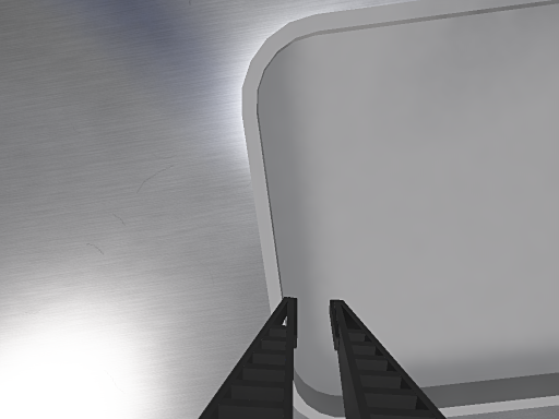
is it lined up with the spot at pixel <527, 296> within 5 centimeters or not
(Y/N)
N.
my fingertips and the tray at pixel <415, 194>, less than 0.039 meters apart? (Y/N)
N.
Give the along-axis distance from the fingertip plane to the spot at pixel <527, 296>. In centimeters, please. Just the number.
5.8
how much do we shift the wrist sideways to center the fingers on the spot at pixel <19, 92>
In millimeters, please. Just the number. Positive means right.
-129
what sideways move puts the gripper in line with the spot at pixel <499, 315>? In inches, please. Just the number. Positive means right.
3.9
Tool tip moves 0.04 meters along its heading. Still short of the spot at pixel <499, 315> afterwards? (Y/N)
Y.
